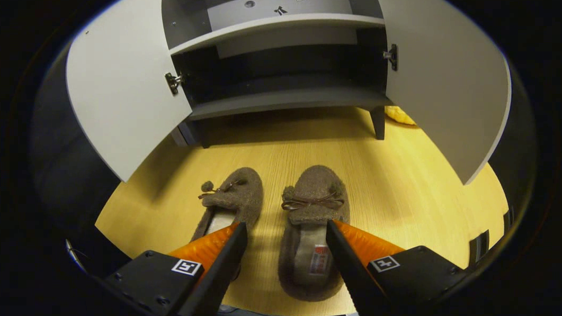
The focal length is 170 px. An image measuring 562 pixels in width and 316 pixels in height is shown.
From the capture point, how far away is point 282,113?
0.553 m

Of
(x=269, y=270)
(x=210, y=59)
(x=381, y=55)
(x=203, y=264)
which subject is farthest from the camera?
(x=210, y=59)

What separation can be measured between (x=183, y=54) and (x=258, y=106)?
0.905ft

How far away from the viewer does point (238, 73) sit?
0.584m

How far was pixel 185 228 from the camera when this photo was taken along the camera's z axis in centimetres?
26.1

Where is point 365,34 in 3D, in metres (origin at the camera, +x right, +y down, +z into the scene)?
(0.247, -0.406, 0.323)

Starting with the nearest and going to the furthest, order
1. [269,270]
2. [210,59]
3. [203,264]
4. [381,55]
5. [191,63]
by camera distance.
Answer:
1. [203,264]
2. [269,270]
3. [381,55]
4. [191,63]
5. [210,59]

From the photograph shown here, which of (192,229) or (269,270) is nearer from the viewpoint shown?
(269,270)

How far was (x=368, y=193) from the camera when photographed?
0.863ft

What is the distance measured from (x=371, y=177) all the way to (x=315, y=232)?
0.185 m

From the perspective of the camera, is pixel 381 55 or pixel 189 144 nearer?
pixel 381 55

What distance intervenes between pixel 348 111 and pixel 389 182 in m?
0.320

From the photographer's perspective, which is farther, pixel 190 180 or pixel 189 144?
pixel 189 144

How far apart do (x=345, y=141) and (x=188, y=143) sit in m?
0.476

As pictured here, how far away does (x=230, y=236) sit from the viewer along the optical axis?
0.390 feet

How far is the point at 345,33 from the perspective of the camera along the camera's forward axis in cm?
42.0

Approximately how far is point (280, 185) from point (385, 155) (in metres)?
0.242

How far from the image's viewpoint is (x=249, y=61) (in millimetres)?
548

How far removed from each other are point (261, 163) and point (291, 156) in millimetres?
68

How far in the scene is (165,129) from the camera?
289 mm

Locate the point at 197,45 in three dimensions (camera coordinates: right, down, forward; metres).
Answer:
(-0.199, -0.298, 0.280)

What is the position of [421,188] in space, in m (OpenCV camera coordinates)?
(0.269, 0.069, 0.239)

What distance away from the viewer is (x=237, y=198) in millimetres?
231
